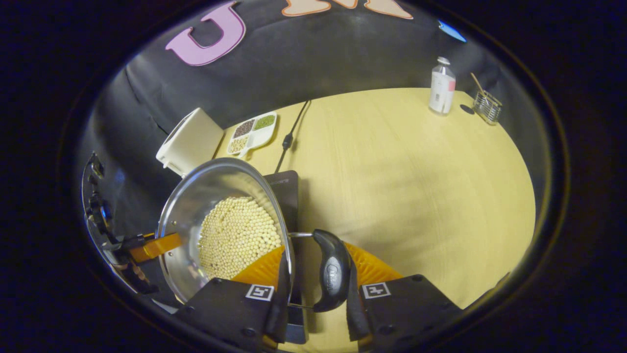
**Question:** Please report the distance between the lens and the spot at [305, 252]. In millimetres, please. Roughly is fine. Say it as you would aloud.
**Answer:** two hundred five millimetres

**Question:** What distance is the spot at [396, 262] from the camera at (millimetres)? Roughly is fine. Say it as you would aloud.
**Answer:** one hundred seventy-seven millimetres

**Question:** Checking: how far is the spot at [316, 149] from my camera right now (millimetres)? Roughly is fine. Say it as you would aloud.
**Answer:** three hundred twenty-three millimetres

